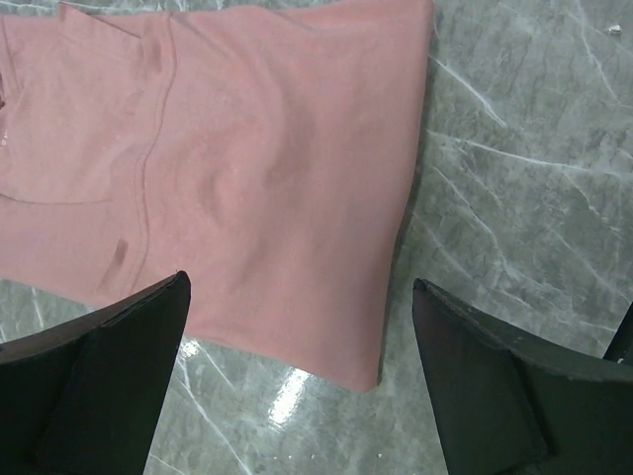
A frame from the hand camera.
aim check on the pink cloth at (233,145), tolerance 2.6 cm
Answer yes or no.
No.
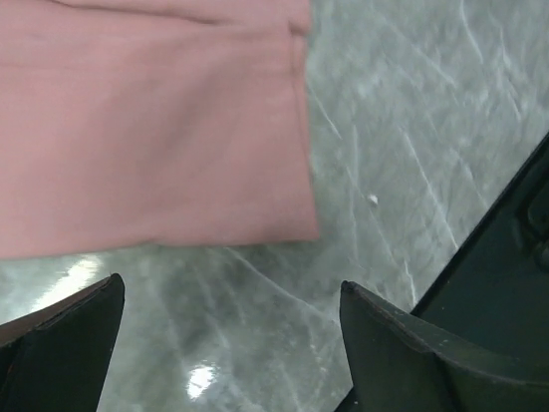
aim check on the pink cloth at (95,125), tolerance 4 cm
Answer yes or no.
No.
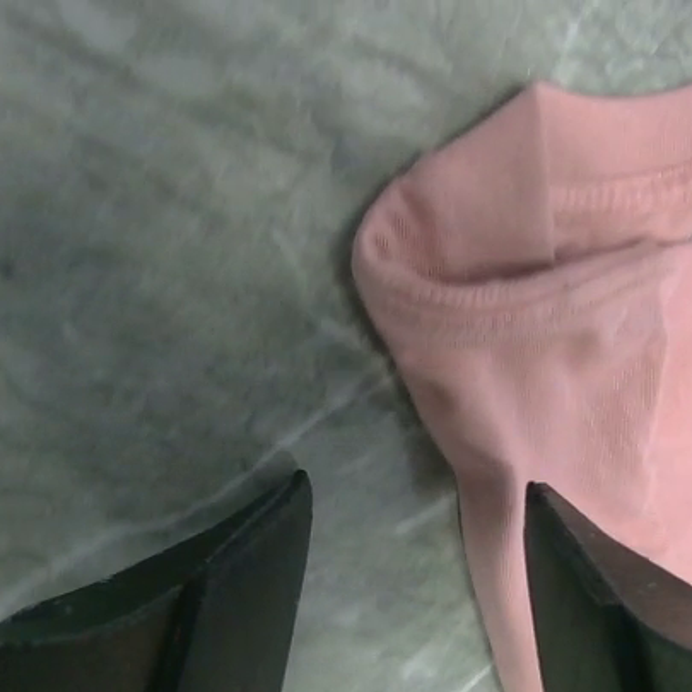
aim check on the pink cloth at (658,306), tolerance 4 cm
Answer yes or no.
No.
